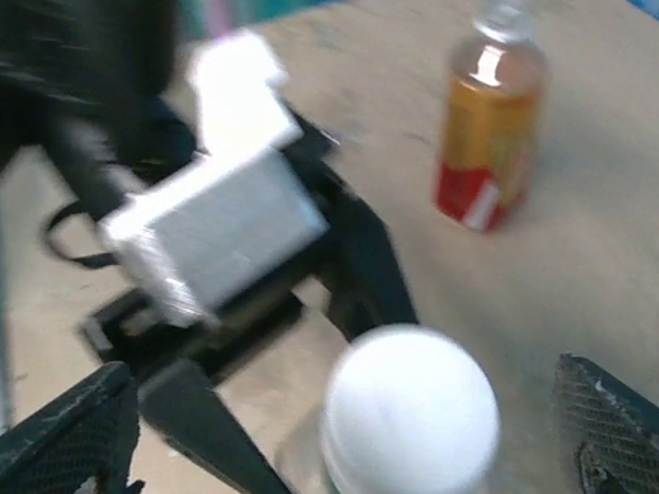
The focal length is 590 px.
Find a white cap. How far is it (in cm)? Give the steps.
Location: (412, 419)
Edge pixels: (326, 462), (488, 381)
Size in pixels = sqrt((488 - 326)^2 + (462 - 381)^2) = 181 px
Actual size ≈ 4.0 cm
Distance = focal length * actual size / size in pixels = 590 * 4.0 / 181 = 13.0 cm
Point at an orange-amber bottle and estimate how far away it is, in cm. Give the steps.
Location: (498, 68)
Edge pixels: (448, 109), (538, 118)
Size in pixels = sqrt((538 - 448)^2 + (118 - 109)^2) = 90 px
Actual size ≈ 6.0 cm
Distance = focal length * actual size / size in pixels = 590 * 6.0 / 90 = 39.3 cm
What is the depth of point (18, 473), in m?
0.06
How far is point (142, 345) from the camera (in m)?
0.19
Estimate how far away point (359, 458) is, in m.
0.12
